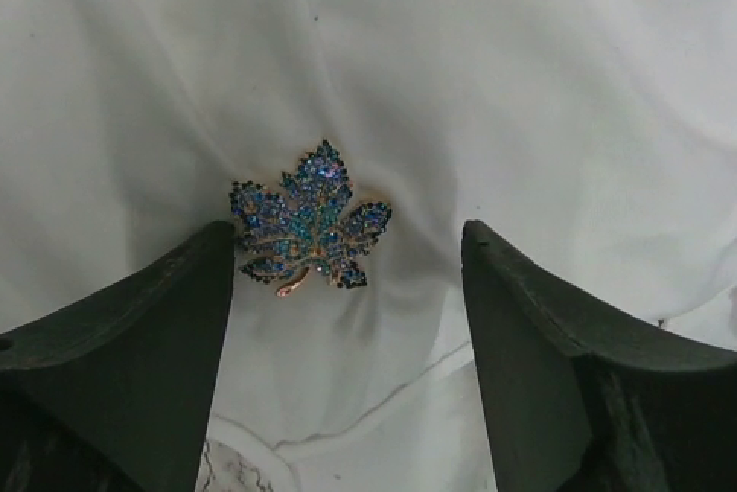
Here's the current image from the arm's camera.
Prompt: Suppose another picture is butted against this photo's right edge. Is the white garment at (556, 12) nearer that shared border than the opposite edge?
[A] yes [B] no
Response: [A]

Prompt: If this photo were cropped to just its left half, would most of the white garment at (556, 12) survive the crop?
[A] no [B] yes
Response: [A]

